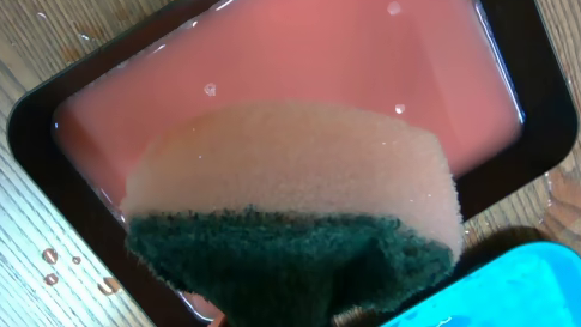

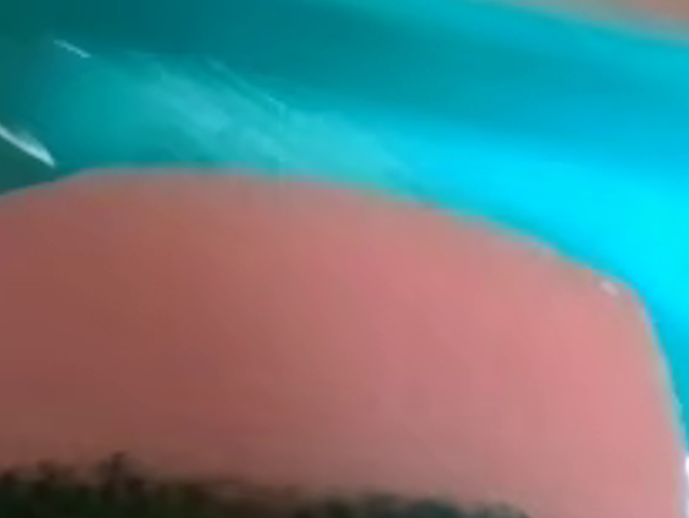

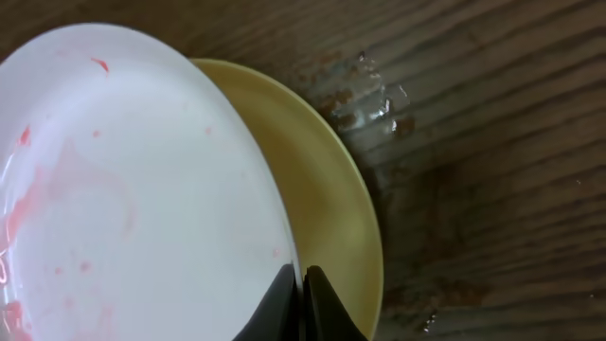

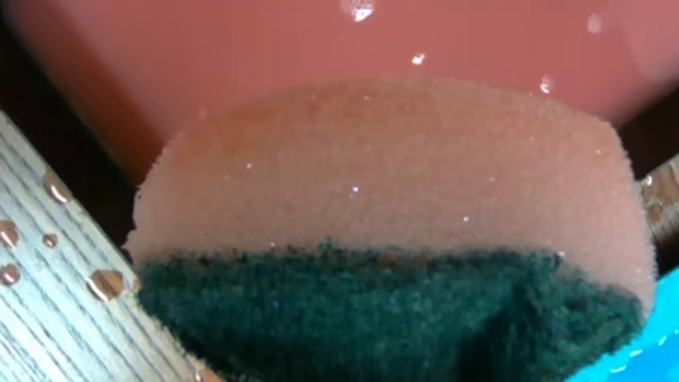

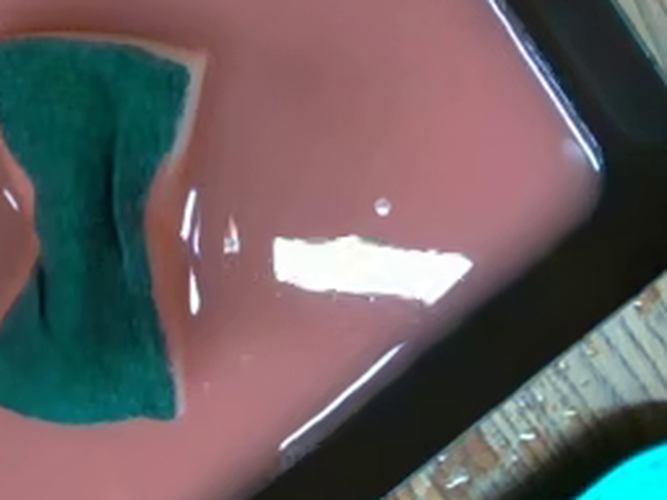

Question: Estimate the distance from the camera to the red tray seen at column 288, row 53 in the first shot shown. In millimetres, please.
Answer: Approximately 228 millimeters

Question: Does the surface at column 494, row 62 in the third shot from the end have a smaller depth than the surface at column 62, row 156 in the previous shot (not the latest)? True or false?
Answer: True

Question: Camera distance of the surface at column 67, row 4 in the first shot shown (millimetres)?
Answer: Approximately 209 millimeters

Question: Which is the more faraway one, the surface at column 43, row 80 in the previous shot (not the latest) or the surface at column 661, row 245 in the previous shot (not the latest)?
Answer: The surface at column 661, row 245 in the previous shot (not the latest)

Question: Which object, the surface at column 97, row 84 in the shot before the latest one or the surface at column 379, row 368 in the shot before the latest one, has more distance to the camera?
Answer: The surface at column 97, row 84 in the shot before the latest one

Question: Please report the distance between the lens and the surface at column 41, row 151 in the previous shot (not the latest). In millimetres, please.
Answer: Approximately 186 millimeters

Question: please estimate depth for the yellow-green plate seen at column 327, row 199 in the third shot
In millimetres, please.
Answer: Approximately 140 millimeters

